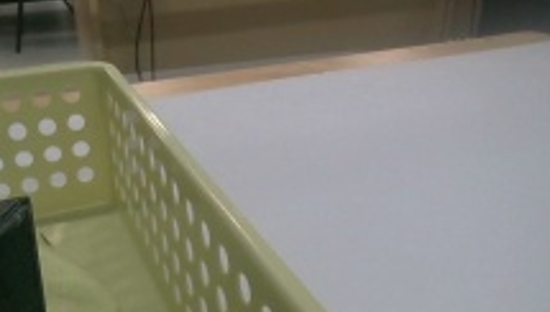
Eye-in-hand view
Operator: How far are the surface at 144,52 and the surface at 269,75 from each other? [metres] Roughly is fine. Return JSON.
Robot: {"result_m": 1.11}
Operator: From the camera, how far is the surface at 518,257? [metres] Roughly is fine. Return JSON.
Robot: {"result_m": 0.28}
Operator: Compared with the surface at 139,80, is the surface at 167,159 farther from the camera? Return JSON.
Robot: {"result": false}
